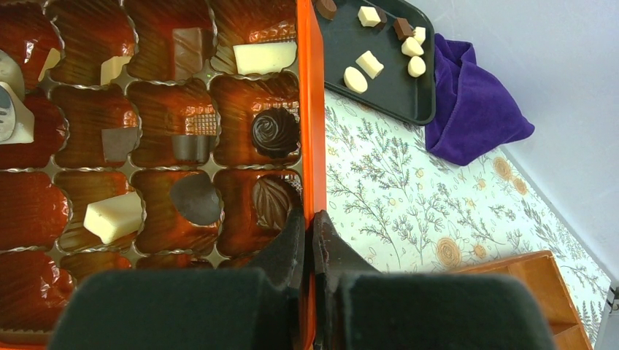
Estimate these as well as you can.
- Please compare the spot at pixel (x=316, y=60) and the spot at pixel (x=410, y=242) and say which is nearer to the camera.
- The spot at pixel (x=316, y=60).
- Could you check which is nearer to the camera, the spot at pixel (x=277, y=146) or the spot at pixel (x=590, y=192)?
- The spot at pixel (x=277, y=146).
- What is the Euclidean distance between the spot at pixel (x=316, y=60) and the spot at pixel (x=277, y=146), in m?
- Approximately 0.048 m.
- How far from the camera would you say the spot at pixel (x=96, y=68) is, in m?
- Approximately 0.185 m.
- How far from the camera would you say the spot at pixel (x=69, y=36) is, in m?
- Approximately 0.175 m.
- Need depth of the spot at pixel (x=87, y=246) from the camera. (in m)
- Approximately 0.177 m.
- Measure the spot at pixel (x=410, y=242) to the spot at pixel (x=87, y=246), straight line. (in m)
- Approximately 0.315 m.
